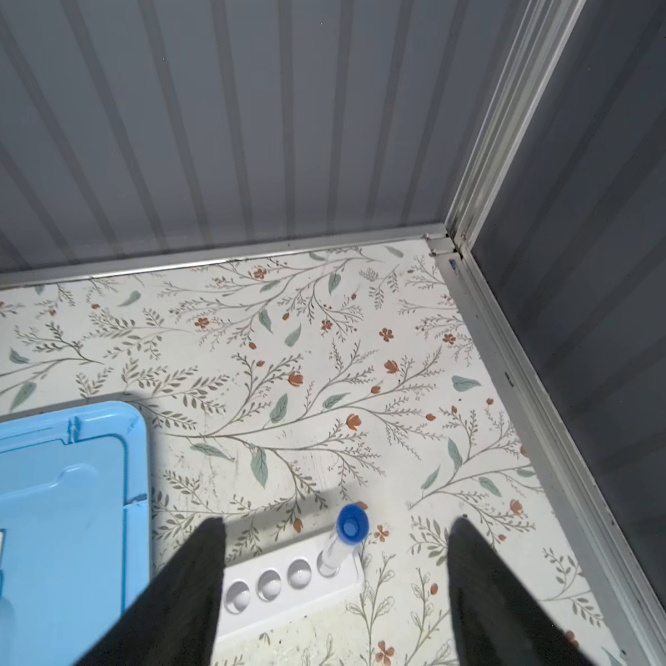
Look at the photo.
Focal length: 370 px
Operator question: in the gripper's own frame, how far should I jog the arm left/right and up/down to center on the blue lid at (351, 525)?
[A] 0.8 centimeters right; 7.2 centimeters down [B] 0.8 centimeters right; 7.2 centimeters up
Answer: [A]
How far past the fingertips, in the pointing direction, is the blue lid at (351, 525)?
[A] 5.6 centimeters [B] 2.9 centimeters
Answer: [A]
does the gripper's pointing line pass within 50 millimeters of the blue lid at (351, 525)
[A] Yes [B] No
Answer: [B]
